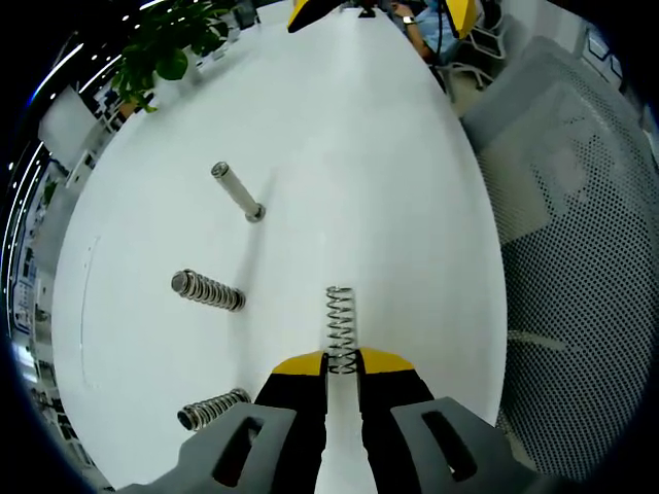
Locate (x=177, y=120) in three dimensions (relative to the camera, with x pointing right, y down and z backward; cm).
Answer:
(-31.6, -25.5, -28.4)

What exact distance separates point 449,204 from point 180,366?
10.22 inches

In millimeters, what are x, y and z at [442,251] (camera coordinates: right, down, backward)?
(73, 1, -141)

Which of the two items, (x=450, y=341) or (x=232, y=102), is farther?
(x=232, y=102)

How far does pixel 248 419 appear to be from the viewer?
0.05 metres

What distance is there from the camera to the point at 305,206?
0.545 feet

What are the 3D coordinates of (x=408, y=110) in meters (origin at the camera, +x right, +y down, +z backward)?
(0.078, -0.157, -0.199)

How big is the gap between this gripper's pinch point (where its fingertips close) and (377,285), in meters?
0.05

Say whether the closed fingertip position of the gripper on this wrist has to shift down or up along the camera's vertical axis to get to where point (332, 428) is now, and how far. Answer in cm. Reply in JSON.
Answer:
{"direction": "down", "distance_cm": 5.7}

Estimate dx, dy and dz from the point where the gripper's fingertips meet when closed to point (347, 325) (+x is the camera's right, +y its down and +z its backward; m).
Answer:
(0.002, -0.011, -0.016)

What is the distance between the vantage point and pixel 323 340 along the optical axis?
0.426 ft

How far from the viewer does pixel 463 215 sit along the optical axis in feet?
0.49

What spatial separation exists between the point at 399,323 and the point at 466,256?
6.9 cm

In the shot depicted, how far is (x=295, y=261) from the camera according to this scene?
0.495 feet

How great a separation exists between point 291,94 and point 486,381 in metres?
0.37

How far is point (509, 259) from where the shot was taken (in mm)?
155

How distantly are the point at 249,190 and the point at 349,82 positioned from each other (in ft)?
0.68

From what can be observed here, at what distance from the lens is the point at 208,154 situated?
0.21m

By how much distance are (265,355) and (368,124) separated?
22.5 cm

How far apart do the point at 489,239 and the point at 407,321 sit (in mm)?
91

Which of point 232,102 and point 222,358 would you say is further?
point 232,102

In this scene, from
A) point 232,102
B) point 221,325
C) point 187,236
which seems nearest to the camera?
point 221,325

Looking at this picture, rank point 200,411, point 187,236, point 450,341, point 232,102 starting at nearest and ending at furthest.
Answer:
1. point 200,411
2. point 450,341
3. point 187,236
4. point 232,102

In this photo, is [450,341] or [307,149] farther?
[307,149]

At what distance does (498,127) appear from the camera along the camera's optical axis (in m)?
0.15

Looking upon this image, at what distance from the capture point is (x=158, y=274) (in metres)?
0.16

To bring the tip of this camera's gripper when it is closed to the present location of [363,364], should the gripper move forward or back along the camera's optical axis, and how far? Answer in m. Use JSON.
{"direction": "back", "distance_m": 0.027}
